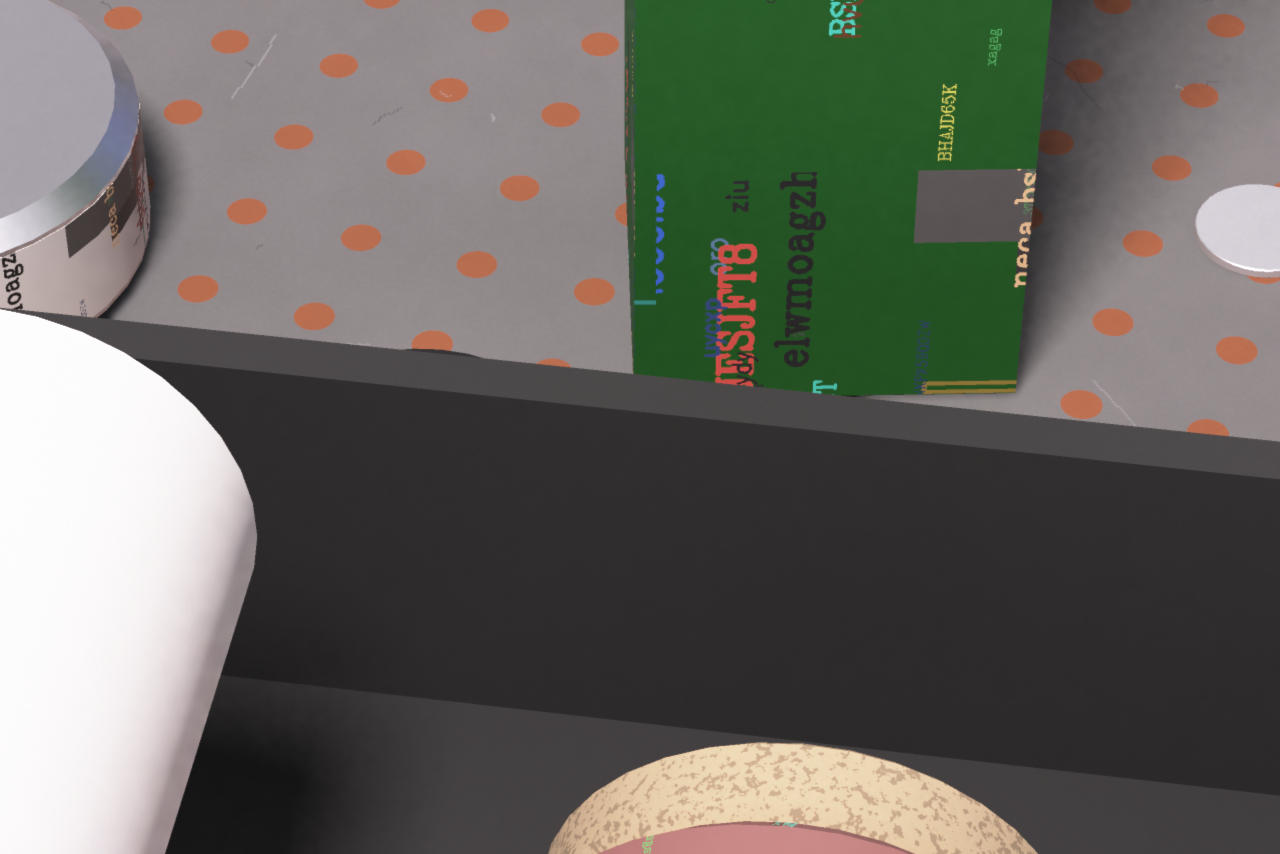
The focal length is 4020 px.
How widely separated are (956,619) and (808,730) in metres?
0.038

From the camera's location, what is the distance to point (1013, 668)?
0.650 metres

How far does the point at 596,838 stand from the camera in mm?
565

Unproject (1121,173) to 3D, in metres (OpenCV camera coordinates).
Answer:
(0.094, -0.049, 0.781)

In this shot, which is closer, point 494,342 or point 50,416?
point 50,416

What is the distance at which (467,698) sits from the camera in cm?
67.5

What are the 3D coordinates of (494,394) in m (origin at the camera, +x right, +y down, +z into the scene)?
(-0.023, -0.005, 0.626)

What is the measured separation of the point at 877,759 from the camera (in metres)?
0.560

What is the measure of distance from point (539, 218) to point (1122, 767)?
0.175 m

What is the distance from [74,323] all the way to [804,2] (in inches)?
5.26

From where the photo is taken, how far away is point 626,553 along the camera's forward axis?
64.5 cm

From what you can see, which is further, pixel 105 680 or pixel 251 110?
pixel 251 110

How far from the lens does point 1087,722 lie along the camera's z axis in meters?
0.657

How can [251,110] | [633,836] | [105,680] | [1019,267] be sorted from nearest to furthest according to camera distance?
[105,680] < [633,836] < [1019,267] < [251,110]

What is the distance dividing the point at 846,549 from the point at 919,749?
0.047 meters

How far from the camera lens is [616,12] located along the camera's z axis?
2.679ft

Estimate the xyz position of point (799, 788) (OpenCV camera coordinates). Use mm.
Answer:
(22, 50, 555)

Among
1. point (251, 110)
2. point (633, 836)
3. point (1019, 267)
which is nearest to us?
point (633, 836)

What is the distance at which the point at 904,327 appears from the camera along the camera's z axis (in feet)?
2.371

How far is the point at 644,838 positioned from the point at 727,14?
175 millimetres

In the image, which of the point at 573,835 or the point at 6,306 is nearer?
the point at 573,835

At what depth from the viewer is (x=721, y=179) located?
27.45 inches

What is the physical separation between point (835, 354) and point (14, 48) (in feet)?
0.541
